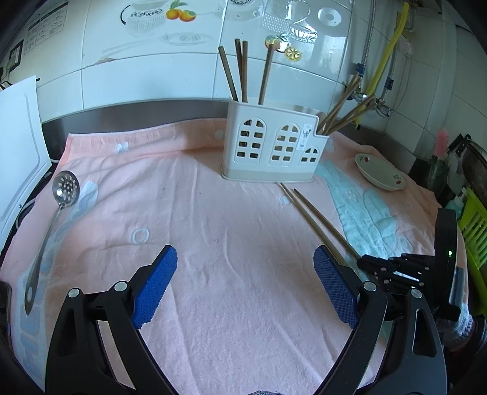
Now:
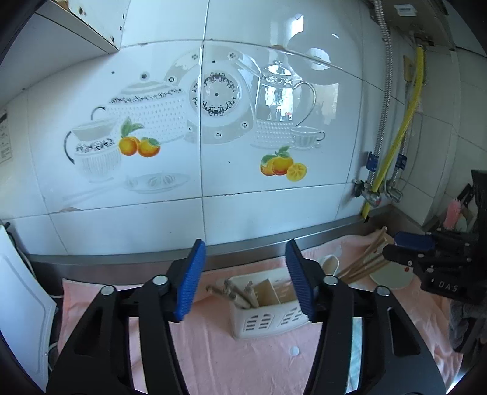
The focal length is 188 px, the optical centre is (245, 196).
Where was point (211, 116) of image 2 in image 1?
[234, 5]
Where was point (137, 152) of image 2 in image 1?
[178, 18]
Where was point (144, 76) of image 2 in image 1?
out of view
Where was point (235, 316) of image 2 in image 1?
[230, 123]
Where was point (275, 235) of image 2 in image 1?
hidden
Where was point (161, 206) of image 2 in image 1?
[184, 56]
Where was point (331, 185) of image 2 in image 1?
[323, 77]
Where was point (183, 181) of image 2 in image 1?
[206, 40]
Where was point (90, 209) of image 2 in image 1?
[124, 58]
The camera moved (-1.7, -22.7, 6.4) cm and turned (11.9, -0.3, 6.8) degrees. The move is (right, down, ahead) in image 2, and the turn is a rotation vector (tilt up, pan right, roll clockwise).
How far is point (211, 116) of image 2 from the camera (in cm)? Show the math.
Match in image 1: (234, 5)
Lens distortion: too large to triangulate
Estimated depth ≈ 24.9 cm
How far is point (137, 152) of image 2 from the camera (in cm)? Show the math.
Match in image 1: (178, 18)
Lens distortion: too large to triangulate
Estimated depth ≈ 23.5 cm
